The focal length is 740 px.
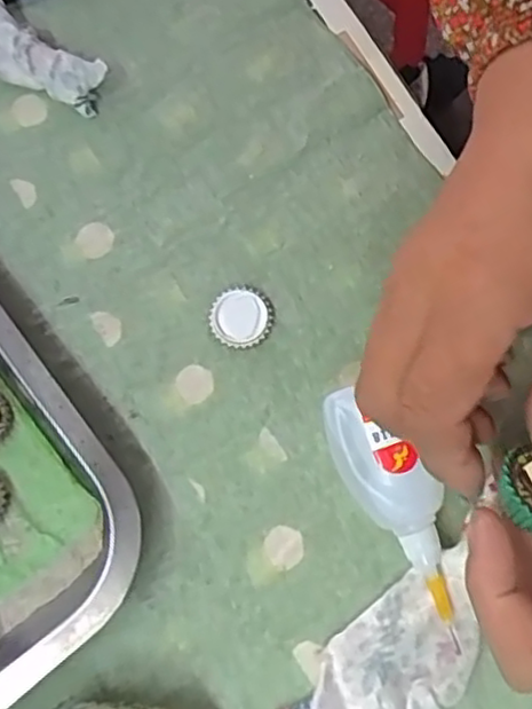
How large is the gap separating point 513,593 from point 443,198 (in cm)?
13.9

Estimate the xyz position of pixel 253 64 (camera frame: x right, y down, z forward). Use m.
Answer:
(-0.007, -0.150, 0.369)

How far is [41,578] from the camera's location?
32.8 cm

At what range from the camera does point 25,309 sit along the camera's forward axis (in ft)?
1.140

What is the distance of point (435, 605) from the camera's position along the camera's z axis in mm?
315

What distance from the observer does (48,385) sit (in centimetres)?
32.1

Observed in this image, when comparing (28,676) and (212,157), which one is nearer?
(28,676)

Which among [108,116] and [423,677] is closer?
[423,677]

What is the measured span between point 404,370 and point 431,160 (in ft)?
0.513

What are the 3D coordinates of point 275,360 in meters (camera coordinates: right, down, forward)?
(0.005, 0.002, 0.344)

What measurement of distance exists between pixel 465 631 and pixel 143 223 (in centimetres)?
23.1

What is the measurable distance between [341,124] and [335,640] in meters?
0.237

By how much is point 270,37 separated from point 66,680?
312 mm

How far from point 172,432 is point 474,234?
168mm

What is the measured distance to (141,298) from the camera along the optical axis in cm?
34.9

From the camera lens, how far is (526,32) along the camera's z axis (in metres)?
0.256

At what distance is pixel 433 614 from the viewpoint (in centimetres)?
31.7

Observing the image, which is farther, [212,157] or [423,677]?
[212,157]

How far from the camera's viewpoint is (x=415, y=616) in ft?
1.034

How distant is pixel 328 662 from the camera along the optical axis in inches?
12.32

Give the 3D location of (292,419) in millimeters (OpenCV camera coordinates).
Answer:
(12, 29, 338)
